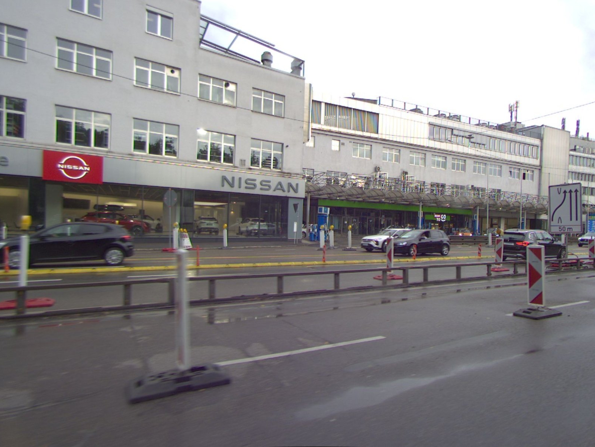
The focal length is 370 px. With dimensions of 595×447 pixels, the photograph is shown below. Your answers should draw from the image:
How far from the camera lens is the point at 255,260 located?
1367 cm

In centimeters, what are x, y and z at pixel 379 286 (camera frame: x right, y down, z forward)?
(209, 153, 916)

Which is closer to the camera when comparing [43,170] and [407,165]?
[43,170]

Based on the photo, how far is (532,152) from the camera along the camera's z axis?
2456 inches

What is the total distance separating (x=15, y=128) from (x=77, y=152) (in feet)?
12.0

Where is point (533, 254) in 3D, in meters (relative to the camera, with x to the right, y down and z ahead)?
(4.39, 0.56, 6.58)

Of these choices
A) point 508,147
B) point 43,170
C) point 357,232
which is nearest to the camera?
point 43,170

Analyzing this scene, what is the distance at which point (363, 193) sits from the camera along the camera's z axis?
128 feet

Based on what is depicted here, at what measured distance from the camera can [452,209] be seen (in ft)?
176

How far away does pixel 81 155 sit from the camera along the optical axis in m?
23.0

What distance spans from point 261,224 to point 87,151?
1450 centimetres

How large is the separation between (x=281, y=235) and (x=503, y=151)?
46435 mm

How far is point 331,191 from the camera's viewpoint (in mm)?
37425

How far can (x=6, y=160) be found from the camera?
21288 millimetres

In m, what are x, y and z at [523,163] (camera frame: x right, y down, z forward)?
(38.49, -9.77, 60.64)

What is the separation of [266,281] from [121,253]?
6.13 metres

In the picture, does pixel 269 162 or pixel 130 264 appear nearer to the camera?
pixel 130 264

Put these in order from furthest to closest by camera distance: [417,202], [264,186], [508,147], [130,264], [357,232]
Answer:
[508,147]
[357,232]
[417,202]
[264,186]
[130,264]

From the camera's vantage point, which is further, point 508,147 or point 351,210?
point 508,147

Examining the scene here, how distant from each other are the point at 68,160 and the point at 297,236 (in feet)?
56.2

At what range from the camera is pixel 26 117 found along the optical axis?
21.9 metres

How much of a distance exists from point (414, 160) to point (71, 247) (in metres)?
47.0

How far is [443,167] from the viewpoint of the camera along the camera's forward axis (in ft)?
175
